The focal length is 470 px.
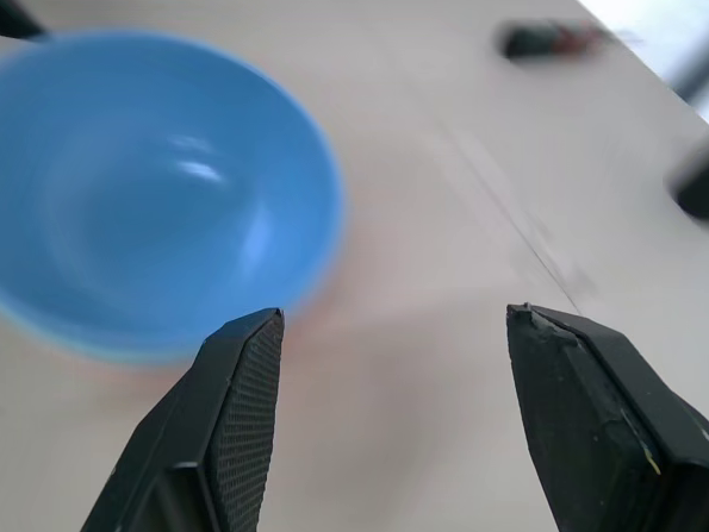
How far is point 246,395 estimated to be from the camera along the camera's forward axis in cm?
7.2

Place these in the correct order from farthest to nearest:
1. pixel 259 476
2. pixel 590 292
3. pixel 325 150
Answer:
1. pixel 590 292
2. pixel 325 150
3. pixel 259 476

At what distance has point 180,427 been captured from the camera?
0.203ft

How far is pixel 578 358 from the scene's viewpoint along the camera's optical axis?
0.237ft

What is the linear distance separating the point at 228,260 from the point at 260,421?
16.6 centimetres

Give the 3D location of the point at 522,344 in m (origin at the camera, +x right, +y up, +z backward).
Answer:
(0.033, -0.016, -0.093)

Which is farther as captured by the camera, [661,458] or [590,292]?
[590,292]

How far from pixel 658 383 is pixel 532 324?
2.7 cm

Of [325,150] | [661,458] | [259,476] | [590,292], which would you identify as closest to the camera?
[661,458]

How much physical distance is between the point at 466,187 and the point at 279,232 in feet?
0.571

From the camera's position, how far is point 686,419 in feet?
0.198

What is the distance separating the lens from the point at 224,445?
6.4 centimetres

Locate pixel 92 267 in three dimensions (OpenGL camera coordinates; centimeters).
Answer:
(-11.9, -0.1, -21.2)

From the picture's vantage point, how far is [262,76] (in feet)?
0.793

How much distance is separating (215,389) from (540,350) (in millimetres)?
55

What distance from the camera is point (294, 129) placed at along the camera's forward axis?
24.3cm

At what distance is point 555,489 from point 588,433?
0.052ft

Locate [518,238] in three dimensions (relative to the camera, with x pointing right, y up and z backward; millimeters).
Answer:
(120, 20, -345)

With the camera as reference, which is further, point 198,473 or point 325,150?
point 325,150

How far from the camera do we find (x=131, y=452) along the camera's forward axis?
0.198 feet

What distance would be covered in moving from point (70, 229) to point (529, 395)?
0.210 meters

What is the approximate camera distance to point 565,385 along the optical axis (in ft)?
0.238
